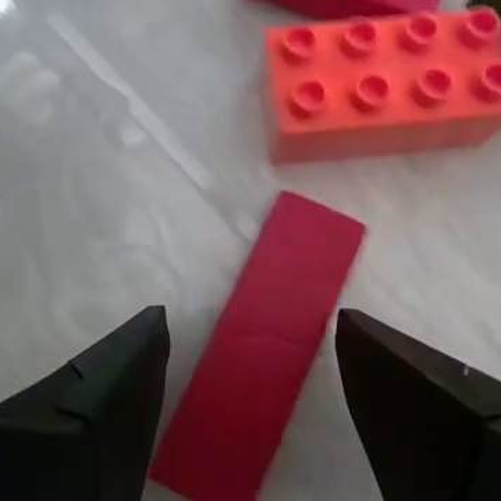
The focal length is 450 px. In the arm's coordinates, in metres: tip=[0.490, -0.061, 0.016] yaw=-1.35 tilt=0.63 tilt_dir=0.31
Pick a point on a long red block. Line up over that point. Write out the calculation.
Long red block: at (259, 345)
Going straight down, the gripper lands at: (258, 328)
Error right in the image ≈ 0.000 m
Error up in the image ≈ -0.004 m
Image right, in the arm's axes = (cos(yaw), sin(yaw)) = (cos(-1.35), sin(-1.35)) = (0.219, -0.976)
Image up, in the arm's axes = (-sin(yaw), cos(yaw)) = (0.976, 0.219)
Move = error right · image right + error up · image up = 0.000 · (0.219, -0.976) + (-0.004) · (0.976, 0.219) = (-0.004, -0.001) m
Target = tip + move = (0.490, -0.061) + (-0.004, -0.001) = (0.486, -0.062) m
Length of the move = √((-0.004)² + (-0.001)²) = 0.004 m
Lined up before moving (within 0.02 m)? 0.004 < 0.02, so yes
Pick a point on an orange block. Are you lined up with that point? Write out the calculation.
Orange block: at (394, 91)
Going straight down, the gripper lands at: (258, 328)
Error right in the image ≈ 0.036 m
Error up in the image ≈ 0.061 m
Image right, in the arm's axes = (cos(yaw), sin(yaw)) = (cos(-1.35), sin(-1.35)) = (0.219, -0.976)
Image up, in the arm's axes = (-sin(yaw), cos(yaw)) = (0.976, 0.219)
Move = error right · image right + error up · image up = 0.036 · (0.219, -0.976) + 0.061 · (0.976, 0.219) = (0.067, -0.022) m
Target = tip + move = (0.490, -0.061) + (0.067, -0.022) = (0.557, -0.083) m
Length of the move = √(0.067² + (-0.022)²) = 0.071 m
Lined up (within 0.02 m)? 0.071 ≥ 0.02, so no
